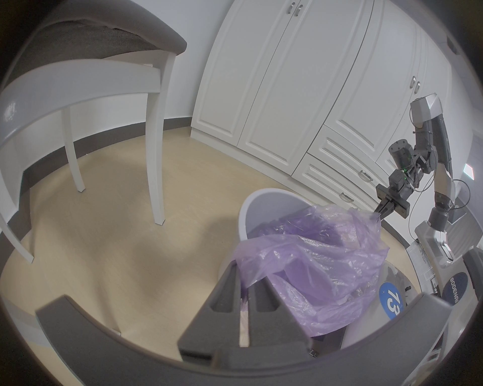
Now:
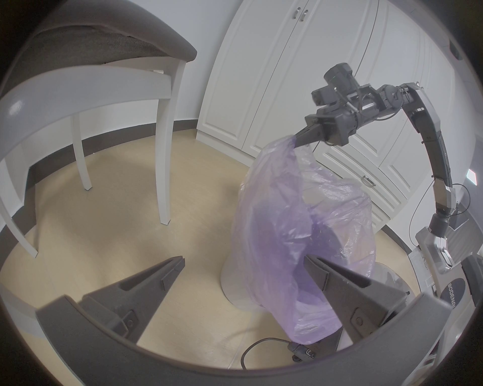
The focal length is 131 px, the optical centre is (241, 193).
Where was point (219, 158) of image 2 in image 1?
[214, 156]
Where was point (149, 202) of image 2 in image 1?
[143, 202]
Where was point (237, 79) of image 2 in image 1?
[231, 75]
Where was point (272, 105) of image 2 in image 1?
[267, 101]
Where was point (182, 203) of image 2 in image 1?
[176, 202]
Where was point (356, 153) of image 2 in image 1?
[353, 148]
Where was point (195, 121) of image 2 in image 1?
[189, 118]
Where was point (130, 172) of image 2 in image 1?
[123, 171]
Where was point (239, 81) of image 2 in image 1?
[233, 77]
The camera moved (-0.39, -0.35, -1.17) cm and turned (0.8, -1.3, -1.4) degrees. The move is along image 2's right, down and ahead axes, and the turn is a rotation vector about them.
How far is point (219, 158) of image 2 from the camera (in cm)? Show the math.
In image 1: (214, 156)
Lens distortion: small
Corrected for the turn = (214, 156) rotated by (-0.8, 1.3, 1.4) degrees = (218, 158)
Disparity in x = 218 - 219 = -1 px, too small to triangulate
Depth by eye ≈ 83.9 cm
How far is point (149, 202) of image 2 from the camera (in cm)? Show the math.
In image 1: (143, 202)
Lens distortion: too large to triangulate
Depth by eye ≈ 40.7 cm
